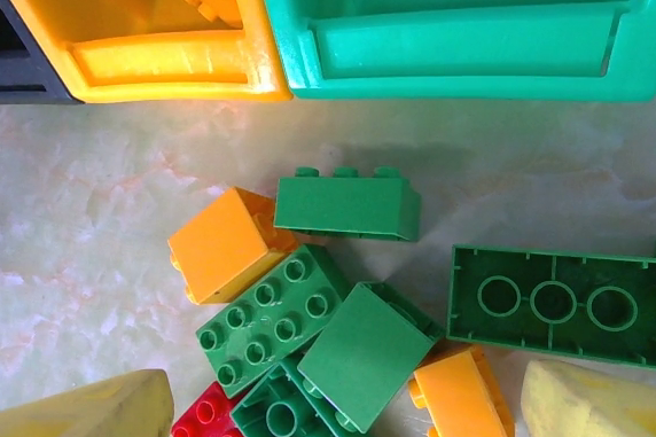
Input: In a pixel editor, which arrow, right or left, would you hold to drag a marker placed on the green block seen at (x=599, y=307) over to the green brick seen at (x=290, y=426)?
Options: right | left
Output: left
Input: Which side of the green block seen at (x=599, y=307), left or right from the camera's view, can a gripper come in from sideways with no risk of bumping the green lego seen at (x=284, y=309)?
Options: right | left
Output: right
